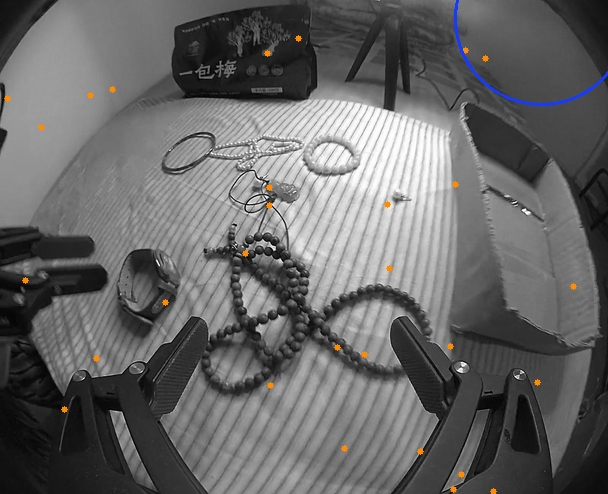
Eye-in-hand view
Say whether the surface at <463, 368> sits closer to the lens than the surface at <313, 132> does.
Yes.
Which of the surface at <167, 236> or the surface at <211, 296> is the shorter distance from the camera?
The surface at <211, 296>.
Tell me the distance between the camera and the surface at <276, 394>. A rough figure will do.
13 cm.
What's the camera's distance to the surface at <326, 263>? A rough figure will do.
17 cm.
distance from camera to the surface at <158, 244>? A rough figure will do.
18 cm.
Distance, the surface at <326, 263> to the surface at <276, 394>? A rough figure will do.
10 cm.
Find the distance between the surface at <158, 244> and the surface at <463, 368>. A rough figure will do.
23 cm.
